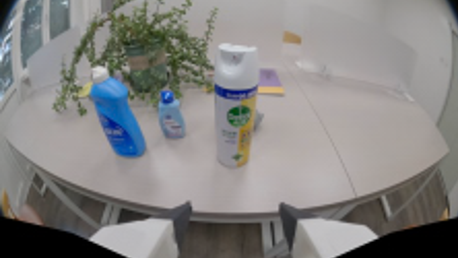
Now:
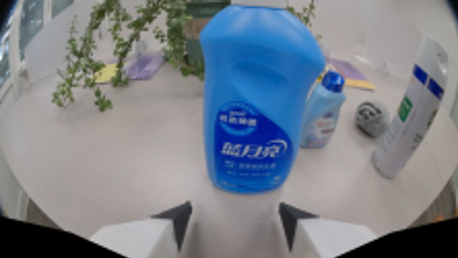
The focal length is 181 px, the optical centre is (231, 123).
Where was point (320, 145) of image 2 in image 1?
[177, 137]
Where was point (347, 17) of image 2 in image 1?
[270, 28]
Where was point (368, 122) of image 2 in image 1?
hidden
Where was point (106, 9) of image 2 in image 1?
[82, 50]
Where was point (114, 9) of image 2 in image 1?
[87, 50]
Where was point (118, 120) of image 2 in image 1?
[88, 121]
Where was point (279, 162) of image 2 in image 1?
[124, 138]
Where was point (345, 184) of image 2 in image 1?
[180, 161]
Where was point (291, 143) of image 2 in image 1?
[125, 129]
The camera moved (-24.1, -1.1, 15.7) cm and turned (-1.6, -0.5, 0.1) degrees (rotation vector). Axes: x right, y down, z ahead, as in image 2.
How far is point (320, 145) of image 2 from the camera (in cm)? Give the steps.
Same point in image 1: (177, 137)
Lens distortion: too large to triangulate
Estimated depth ≈ 22.8 cm
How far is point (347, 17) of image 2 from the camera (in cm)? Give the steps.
Same point in image 1: (270, 28)
Lens distortion: too large to triangulate
Estimated depth ≈ 42.9 cm
